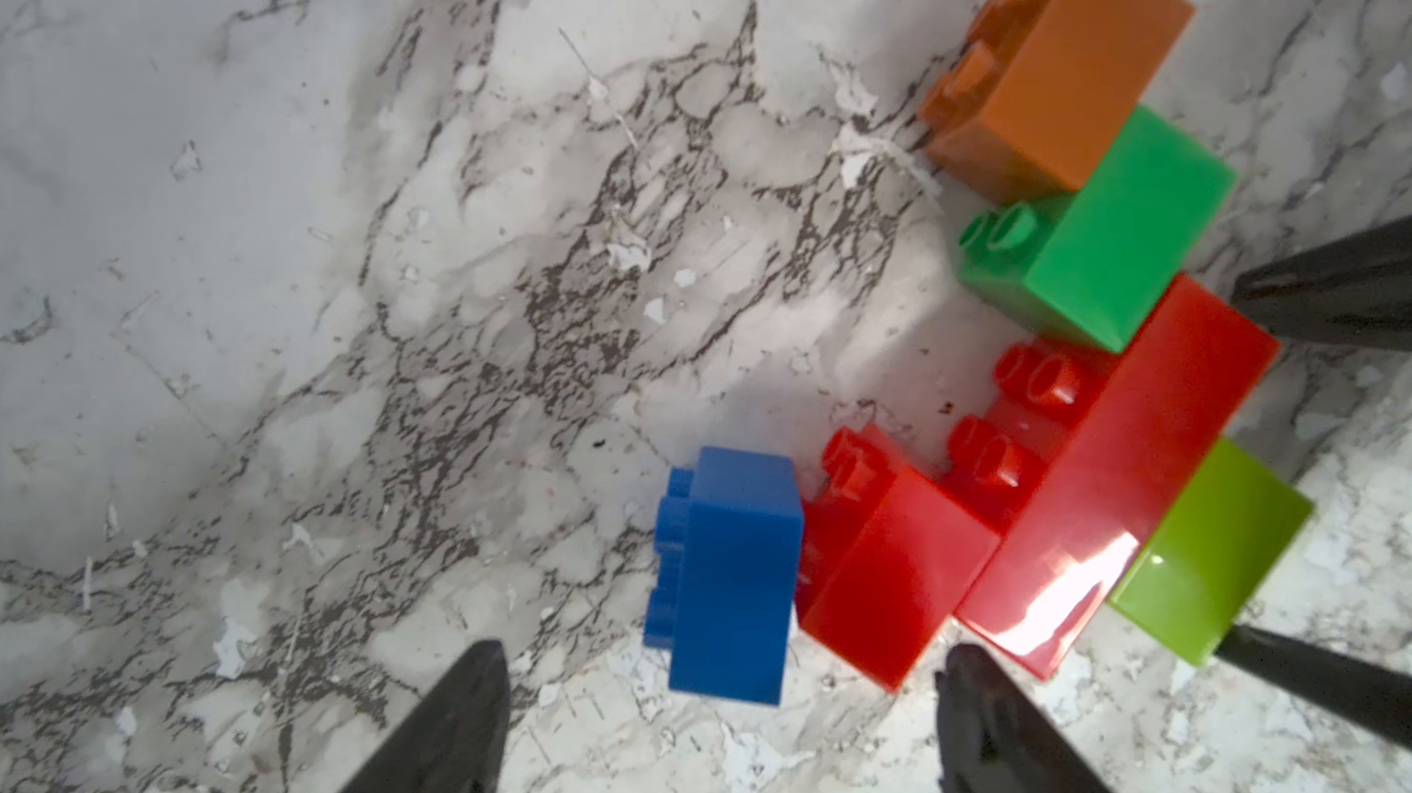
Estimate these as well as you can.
For the lime green brick near (1236, 517), is its width over 4 cm?
1) No
2) Yes
=> 1
